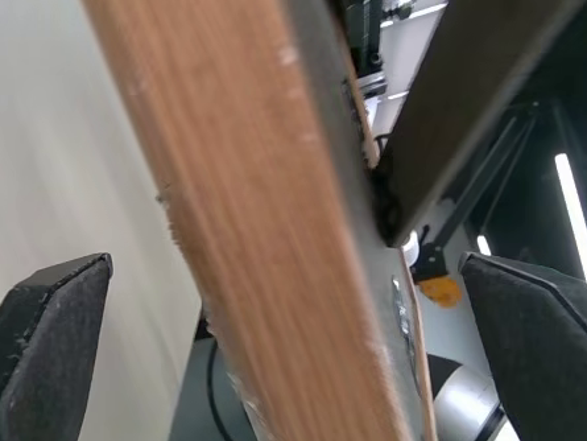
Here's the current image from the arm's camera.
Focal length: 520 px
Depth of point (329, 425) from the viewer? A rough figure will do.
3 in

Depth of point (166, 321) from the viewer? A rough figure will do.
15 in

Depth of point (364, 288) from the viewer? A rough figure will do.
3 in

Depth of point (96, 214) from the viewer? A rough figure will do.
13 in

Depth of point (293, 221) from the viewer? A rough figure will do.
3 in

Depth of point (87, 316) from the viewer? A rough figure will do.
3 in

